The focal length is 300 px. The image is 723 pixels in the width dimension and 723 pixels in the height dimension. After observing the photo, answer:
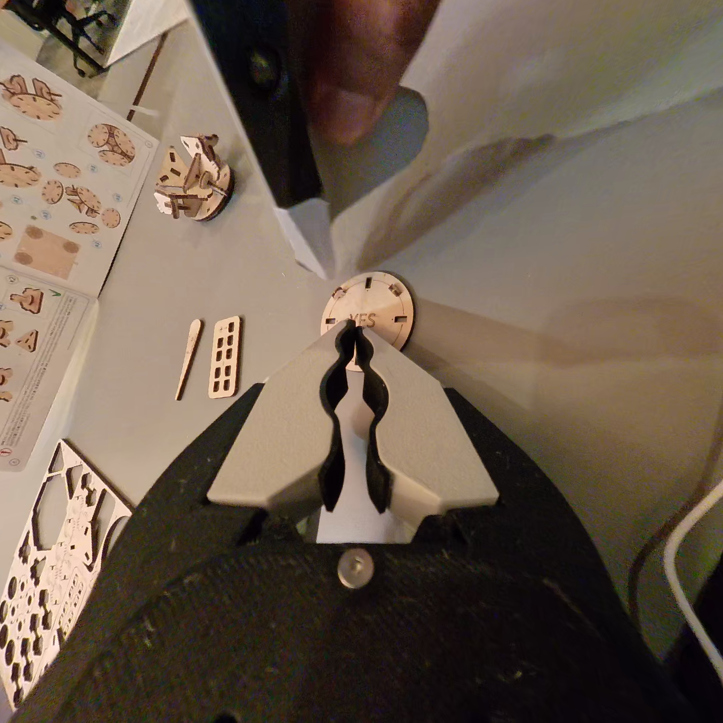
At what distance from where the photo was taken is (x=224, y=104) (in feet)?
0.906

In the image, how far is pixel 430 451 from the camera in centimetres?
7.5

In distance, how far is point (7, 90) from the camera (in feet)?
0.853

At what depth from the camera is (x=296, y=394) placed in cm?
9.3

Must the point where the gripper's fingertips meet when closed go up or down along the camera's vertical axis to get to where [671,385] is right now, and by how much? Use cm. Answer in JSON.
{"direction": "down", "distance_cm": 2.2}

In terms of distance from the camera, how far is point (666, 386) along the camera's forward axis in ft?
0.325

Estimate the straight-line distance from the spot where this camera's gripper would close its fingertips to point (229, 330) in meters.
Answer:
0.104

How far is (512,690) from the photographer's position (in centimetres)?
3.9

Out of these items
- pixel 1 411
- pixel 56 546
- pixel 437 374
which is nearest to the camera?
pixel 437 374

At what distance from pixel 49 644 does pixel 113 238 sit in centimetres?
35.0

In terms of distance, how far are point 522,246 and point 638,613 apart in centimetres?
13.1

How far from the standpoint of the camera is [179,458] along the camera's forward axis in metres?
0.073

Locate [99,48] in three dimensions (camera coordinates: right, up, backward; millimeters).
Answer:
(-2672, 3198, -3094)

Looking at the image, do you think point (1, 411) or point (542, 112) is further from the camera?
point (1, 411)

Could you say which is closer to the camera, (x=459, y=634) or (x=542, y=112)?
(x=459, y=634)

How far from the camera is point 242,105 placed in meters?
0.060

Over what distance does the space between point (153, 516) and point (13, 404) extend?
35.6 centimetres

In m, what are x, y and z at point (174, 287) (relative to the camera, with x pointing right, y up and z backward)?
(-0.156, 0.062, -0.252)

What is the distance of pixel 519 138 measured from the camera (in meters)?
0.140

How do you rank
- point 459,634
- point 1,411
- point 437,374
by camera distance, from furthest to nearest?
1. point 1,411
2. point 437,374
3. point 459,634

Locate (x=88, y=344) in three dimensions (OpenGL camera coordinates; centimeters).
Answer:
(-27.7, 1.7, -30.8)

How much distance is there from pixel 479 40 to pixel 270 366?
210mm

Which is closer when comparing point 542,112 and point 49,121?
point 542,112

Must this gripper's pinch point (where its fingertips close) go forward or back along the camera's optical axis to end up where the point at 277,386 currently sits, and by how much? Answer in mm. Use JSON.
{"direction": "back", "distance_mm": 57}

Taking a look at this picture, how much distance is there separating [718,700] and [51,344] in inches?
18.16

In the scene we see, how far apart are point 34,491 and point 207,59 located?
0.465 metres

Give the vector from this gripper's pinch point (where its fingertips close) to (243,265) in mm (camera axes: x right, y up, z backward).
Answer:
(-84, 54, -63)
